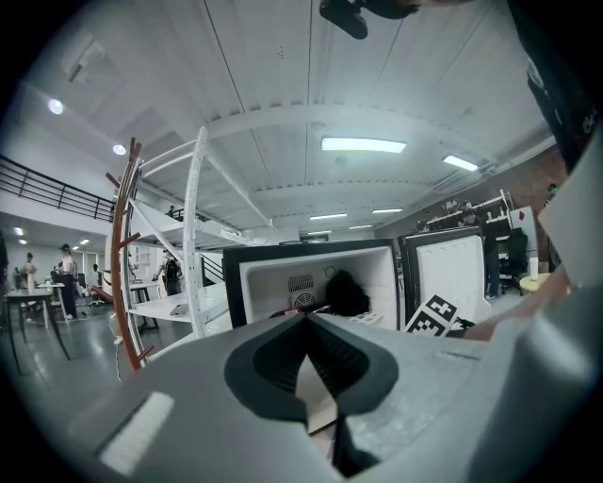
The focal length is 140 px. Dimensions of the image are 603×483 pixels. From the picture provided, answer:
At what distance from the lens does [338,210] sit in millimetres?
4267

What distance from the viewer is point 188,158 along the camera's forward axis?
627 mm

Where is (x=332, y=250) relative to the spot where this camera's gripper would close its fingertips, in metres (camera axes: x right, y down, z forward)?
(0.048, -0.038, 0.155)

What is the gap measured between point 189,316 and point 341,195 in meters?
3.86

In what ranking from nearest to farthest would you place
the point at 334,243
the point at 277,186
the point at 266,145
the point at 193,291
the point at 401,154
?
the point at 334,243 → the point at 193,291 → the point at 266,145 → the point at 401,154 → the point at 277,186

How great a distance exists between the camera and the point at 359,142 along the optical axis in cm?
144.9

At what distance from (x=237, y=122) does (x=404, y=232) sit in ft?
16.97

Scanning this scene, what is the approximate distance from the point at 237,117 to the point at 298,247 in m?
1.88

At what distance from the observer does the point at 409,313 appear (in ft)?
1.01

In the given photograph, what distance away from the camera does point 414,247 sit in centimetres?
31.6

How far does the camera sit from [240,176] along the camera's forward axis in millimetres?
2318

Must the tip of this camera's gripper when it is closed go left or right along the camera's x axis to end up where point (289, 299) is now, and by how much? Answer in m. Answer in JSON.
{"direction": "left", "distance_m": 0.047}

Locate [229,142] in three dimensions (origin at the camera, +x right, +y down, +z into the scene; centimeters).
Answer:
(-100.8, -137.4, 160.9)

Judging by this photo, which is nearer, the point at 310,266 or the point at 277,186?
the point at 310,266

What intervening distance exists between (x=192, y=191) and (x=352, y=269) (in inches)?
30.12

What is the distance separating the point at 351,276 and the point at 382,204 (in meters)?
4.70

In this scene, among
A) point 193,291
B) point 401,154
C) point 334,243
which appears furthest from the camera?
point 401,154

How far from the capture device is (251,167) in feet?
7.38

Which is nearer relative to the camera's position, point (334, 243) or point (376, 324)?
point (334, 243)

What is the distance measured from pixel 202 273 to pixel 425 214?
23.170 feet

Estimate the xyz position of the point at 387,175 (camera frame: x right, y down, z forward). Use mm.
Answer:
(2003, -1556, 2876)

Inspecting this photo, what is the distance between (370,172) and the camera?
2.74m

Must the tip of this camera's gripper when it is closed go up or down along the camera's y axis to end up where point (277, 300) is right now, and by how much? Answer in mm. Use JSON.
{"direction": "down", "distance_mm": 120}

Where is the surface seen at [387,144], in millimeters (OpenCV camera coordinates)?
(1093, -1248, 1453)

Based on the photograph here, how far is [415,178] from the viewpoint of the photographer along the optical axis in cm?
294.7

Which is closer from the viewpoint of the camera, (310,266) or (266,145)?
(310,266)

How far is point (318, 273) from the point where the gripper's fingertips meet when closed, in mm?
379
